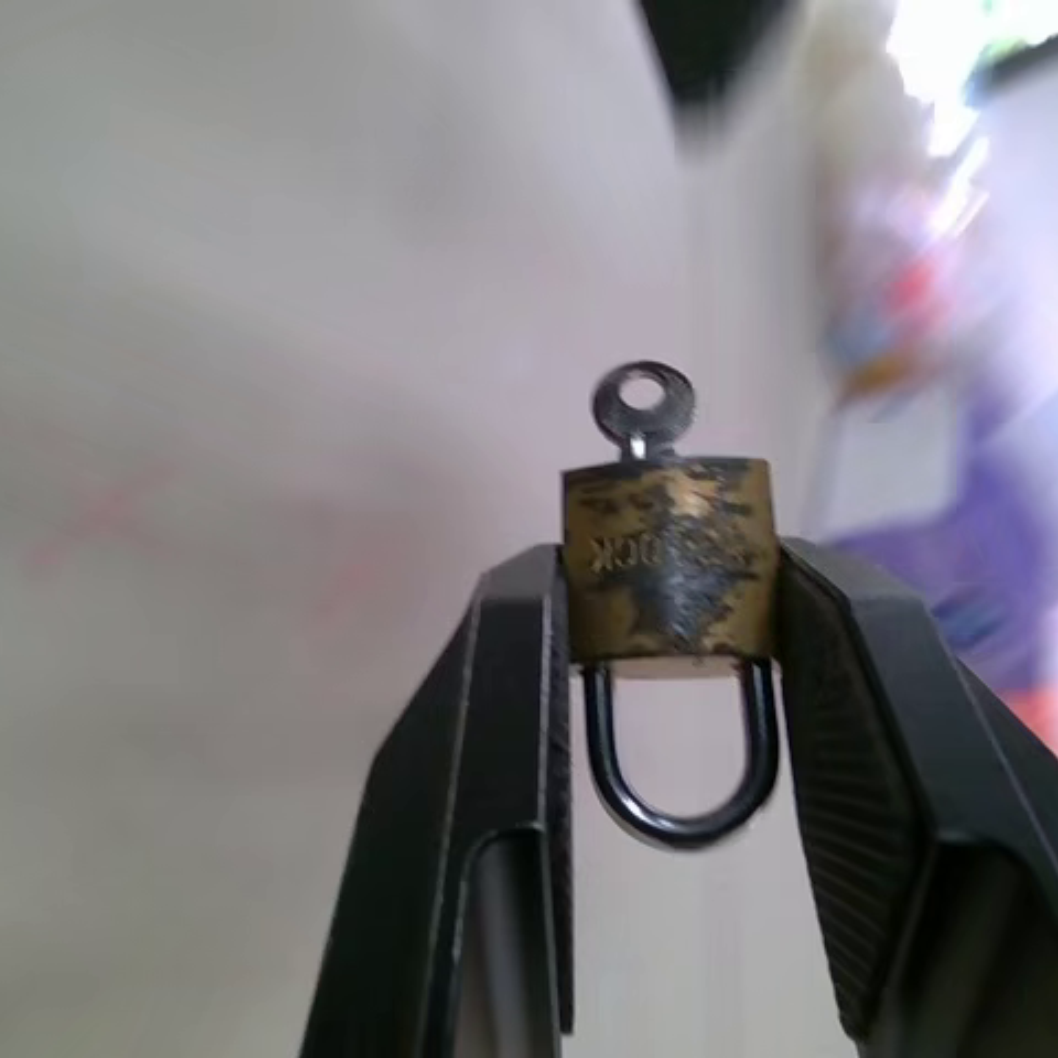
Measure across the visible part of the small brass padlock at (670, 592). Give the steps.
Real size: about 5.6 cm
Edge pixels: (670, 369), (670, 845)
Apparent size = 845 - 369 = 476 px
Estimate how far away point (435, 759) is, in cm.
6.5
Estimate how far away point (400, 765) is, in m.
0.07
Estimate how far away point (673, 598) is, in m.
0.09
